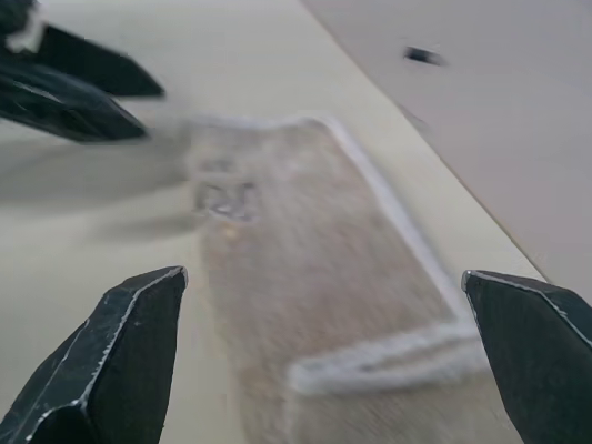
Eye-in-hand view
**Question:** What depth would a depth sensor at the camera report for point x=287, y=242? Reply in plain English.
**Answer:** The depth at point x=287, y=242 is 243 millimeters.

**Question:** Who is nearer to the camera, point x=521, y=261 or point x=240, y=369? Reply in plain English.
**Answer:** Weighing point x=521, y=261 against point x=240, y=369 for camera distance, the nearer is point x=240, y=369.

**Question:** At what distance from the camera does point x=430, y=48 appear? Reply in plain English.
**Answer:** The depth of point x=430, y=48 is 429 millimeters.

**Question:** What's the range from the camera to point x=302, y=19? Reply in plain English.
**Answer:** The depth at point x=302, y=19 is 464 millimeters.

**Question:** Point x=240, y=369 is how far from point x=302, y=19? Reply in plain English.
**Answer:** distance from point x=302, y=19 to point x=240, y=369 is roughly 390 millimeters

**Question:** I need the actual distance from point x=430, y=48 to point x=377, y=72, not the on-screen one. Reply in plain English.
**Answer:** From point x=430, y=48 to point x=377, y=72 it is 79 millimeters.

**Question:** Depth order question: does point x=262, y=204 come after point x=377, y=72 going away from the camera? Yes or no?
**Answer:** No.

